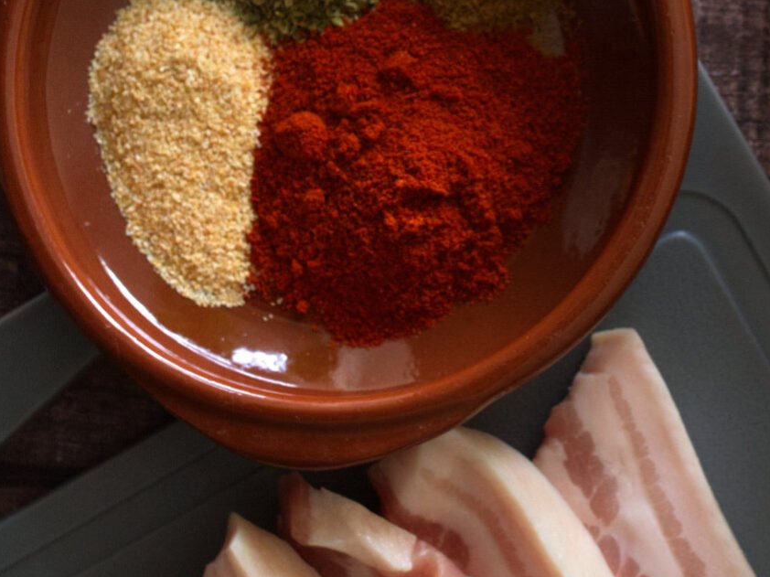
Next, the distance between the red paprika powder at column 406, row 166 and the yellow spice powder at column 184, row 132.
Around 0.046 meters.
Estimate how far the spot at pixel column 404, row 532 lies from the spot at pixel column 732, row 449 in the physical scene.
Around 0.074 meters.
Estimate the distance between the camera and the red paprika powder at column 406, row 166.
Around 0.388 meters.
